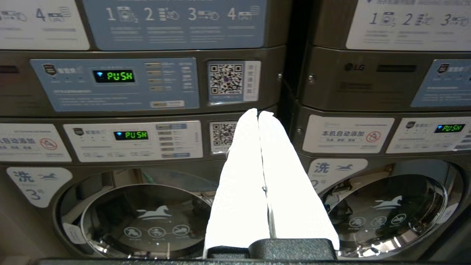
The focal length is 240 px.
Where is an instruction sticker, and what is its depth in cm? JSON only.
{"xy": [337, 134], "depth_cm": 56.4}
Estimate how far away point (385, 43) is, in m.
0.438
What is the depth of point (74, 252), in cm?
80.1
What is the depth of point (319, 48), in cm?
45.9
